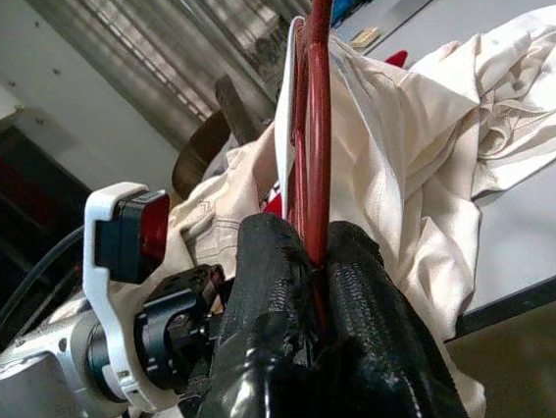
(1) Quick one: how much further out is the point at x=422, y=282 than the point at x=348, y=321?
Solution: 15.3cm
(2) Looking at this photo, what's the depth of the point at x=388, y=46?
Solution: 71.8cm
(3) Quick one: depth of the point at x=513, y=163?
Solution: 26.3cm
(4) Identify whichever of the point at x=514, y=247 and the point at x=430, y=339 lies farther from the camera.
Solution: the point at x=514, y=247
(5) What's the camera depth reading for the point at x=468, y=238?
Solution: 24.2cm
